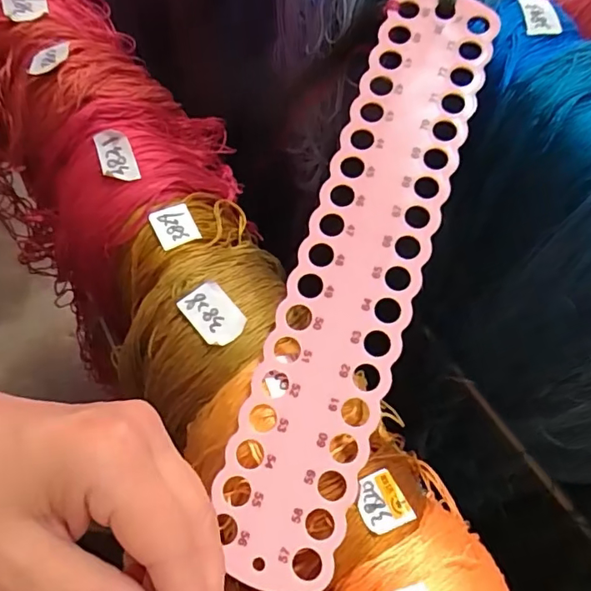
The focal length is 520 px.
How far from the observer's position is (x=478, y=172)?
273mm

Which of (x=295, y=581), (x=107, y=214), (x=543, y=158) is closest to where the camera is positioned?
(x=295, y=581)

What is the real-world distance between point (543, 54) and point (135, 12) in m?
0.378

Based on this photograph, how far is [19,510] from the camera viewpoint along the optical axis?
152mm

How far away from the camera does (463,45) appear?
0.849 feet

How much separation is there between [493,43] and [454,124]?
0.158ft

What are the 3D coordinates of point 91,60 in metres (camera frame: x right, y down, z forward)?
(-0.118, -0.136, 0.298)

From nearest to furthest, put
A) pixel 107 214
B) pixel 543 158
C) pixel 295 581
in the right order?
pixel 295 581, pixel 543 158, pixel 107 214

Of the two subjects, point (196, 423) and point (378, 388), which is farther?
point (196, 423)

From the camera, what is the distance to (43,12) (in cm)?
31.6

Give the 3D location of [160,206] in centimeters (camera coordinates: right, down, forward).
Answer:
(-7.1, -4.7, 27.3)

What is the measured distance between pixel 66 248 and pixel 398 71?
0.691ft

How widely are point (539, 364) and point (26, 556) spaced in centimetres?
27.5

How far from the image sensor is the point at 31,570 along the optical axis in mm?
150

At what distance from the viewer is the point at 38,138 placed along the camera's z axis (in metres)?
0.298

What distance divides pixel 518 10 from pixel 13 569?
319 millimetres

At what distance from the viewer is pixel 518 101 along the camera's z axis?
25.1 cm

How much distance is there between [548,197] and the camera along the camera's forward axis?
0.252 meters

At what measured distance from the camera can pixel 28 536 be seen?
0.497 feet

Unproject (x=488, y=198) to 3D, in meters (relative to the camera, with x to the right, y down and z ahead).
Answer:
(0.103, -0.052, 0.277)

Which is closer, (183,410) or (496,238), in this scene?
(183,410)

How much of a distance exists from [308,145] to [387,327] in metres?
0.228
